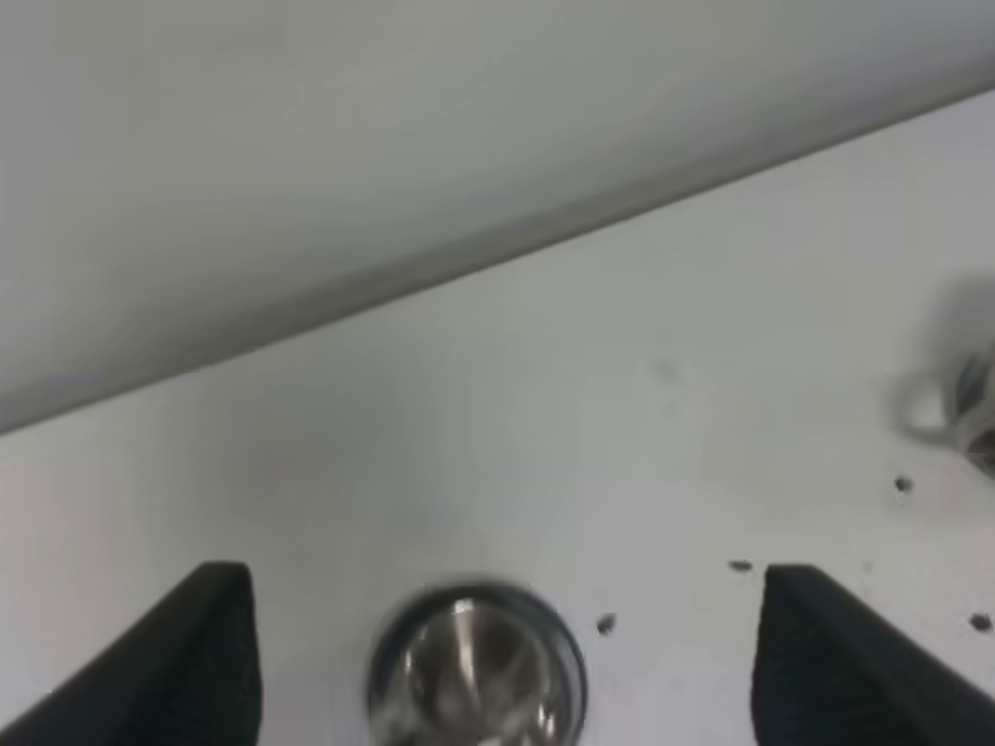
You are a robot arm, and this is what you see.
Input: Should the gripper go up or down in the onboard camera view so it's aimed squarely at the cups?
(a) up
(b) down
Output: b
Input: Along the gripper's forward direction, how far do the fingertips have left to the cups?
(a) 0.239 meters
(b) 0.154 meters
(c) 0.371 meters
Output: a
